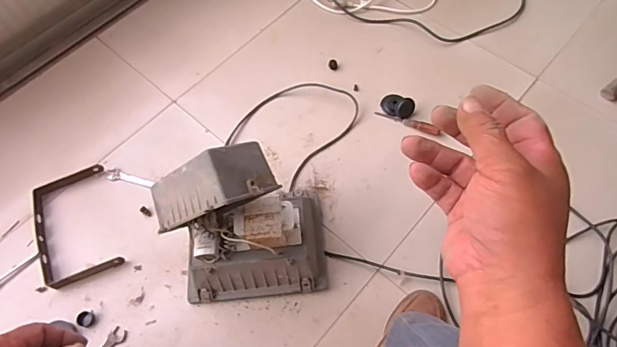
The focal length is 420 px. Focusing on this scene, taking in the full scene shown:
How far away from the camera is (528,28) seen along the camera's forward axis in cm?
100.9

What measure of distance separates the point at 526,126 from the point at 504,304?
0.123 m

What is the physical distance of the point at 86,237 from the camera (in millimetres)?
836

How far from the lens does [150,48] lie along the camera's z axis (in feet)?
3.365

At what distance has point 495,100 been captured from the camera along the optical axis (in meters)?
0.298

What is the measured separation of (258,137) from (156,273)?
0.343 m

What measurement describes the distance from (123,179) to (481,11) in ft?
3.035

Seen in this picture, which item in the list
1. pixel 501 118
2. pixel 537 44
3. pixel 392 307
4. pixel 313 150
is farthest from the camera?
pixel 537 44

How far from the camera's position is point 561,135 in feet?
3.028

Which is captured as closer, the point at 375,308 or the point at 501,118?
the point at 501,118

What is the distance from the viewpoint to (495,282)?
236 millimetres

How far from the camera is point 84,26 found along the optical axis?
103.4cm

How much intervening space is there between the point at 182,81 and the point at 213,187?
0.503 m

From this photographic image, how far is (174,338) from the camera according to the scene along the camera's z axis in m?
0.750

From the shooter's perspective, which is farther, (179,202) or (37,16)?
(37,16)

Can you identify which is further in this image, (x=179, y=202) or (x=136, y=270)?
(x=136, y=270)

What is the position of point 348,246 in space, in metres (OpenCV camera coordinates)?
(0.077, 0.139, 0.807)

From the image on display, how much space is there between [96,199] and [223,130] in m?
0.293

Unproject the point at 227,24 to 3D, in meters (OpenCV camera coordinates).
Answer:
(-0.200, -0.367, 1.040)

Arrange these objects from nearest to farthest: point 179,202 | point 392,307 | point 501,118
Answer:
point 501,118, point 179,202, point 392,307

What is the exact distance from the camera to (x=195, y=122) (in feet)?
3.061

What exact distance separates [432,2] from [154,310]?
94.3cm

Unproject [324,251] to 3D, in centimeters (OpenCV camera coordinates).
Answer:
(3.0, 14.7, 79.8)
